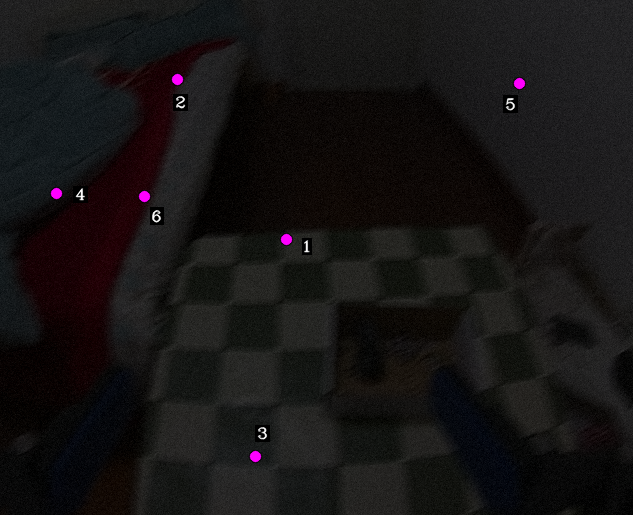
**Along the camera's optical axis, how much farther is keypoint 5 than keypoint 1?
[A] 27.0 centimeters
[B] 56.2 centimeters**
B

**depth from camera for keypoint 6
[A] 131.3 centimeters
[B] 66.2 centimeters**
B

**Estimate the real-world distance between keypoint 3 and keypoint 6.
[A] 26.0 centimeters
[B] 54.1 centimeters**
B

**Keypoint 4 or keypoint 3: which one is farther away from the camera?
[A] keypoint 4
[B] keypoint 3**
A

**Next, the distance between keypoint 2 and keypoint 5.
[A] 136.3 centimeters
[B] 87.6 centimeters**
A

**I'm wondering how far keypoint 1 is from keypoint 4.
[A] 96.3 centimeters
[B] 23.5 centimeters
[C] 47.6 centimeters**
C

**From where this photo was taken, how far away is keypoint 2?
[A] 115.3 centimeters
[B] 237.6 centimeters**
A

